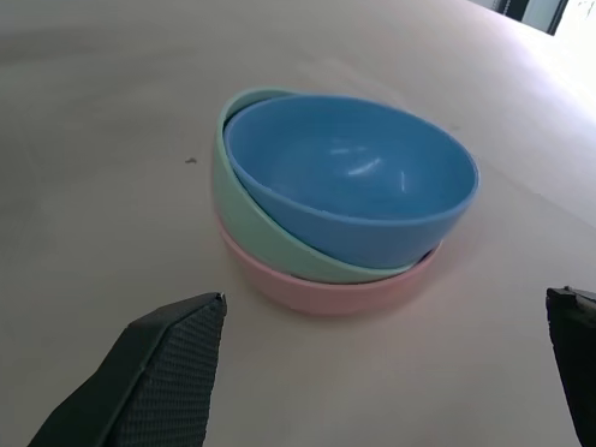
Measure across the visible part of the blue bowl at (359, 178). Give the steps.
Physical size: about 12.9 cm
Opposite edges: (235, 117), (452, 225)
Size in pixels = sqrt((452 - 235)^2 + (225 - 117)^2) = 242 px
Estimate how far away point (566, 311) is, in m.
0.091
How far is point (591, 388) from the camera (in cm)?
8.1
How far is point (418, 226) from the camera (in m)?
0.215
